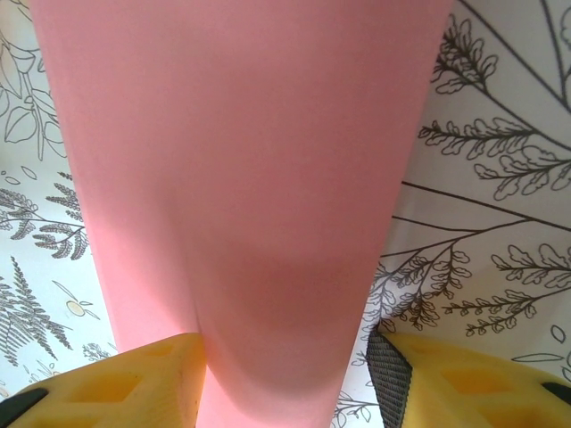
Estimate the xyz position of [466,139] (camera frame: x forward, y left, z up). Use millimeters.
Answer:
(61, -31, 13)

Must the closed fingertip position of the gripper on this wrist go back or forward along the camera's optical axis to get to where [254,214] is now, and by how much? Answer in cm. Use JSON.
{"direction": "back", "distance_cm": 1.8}

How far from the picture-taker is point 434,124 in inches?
2.42

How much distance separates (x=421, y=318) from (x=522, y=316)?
0.02m

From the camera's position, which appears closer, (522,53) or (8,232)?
(522,53)

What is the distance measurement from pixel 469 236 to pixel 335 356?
0.156 feet

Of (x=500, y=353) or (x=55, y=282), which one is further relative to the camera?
(x=55, y=282)

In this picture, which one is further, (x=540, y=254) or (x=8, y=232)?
(x=8, y=232)

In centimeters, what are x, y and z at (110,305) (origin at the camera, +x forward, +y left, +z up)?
(12.4, 6.4, -3.3)

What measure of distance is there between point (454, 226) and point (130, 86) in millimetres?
73

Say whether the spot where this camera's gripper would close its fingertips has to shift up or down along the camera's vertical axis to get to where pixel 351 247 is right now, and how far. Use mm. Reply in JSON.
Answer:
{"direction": "up", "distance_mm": 28}

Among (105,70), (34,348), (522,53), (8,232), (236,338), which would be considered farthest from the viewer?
(34,348)

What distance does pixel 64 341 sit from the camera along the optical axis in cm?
15.2

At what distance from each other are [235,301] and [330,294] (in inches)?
0.97

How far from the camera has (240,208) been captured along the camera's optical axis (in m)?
0.08

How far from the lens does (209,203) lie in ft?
0.26

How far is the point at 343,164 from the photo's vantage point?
65 mm

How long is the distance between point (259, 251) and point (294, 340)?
27 millimetres

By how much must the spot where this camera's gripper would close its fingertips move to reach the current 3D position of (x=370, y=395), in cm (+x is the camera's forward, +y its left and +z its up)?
(0.8, -2.3, -1.8)

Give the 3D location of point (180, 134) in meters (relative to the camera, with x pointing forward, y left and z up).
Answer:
(0.074, 0.023, 0.017)

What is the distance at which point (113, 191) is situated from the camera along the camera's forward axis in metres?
0.09

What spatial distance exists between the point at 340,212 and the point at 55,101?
77 millimetres

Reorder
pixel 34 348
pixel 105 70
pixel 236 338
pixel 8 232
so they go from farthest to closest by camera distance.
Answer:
pixel 34 348 → pixel 8 232 → pixel 236 338 → pixel 105 70

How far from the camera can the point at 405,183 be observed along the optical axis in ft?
0.22

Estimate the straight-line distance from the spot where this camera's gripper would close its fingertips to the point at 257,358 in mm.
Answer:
11

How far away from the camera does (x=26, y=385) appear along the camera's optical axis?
19.6 centimetres

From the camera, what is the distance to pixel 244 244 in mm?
80
